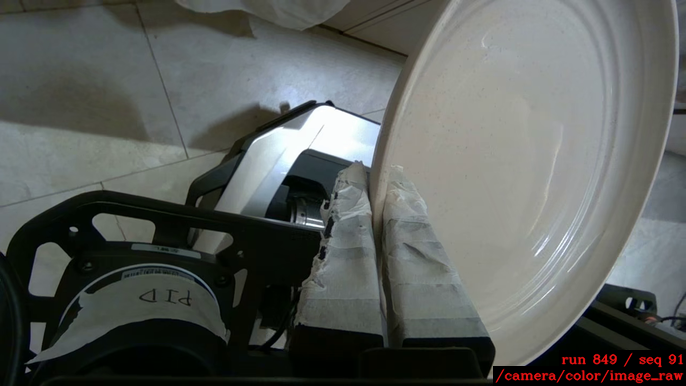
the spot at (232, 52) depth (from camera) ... 779 mm
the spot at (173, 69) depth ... 741 mm
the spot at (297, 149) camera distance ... 643 mm
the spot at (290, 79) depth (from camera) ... 844 mm
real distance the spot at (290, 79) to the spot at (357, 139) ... 274 mm
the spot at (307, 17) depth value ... 606 mm
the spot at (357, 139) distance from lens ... 698 mm
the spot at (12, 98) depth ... 644 mm
